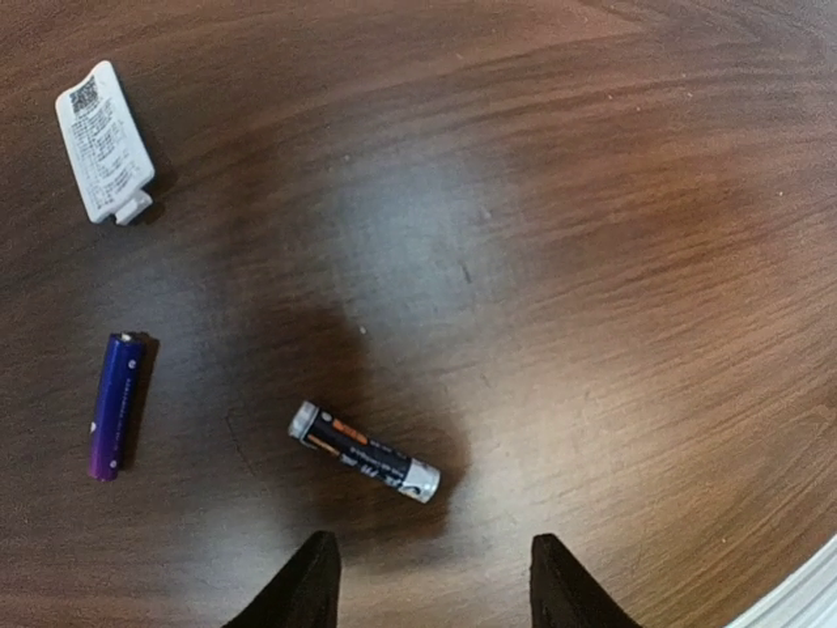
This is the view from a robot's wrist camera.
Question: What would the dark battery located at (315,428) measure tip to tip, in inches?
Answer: I'd say 1.6 inches.

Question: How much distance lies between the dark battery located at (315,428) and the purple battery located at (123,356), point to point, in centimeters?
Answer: It comes to 5.7 centimeters.

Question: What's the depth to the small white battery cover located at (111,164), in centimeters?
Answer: Around 9.8 centimeters.

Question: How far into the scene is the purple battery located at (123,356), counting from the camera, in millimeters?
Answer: Somewhere near 98 millimeters.

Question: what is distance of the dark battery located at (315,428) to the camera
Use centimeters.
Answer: It's 10.7 centimeters away.

